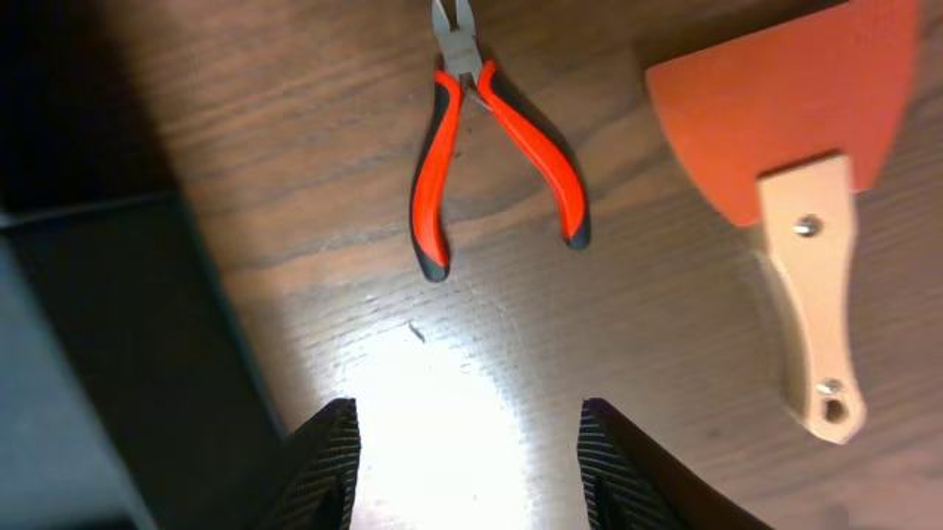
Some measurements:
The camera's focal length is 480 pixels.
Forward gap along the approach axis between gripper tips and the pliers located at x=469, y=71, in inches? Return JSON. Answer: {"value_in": 5.0}
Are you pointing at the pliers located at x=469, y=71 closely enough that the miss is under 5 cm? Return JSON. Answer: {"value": false}
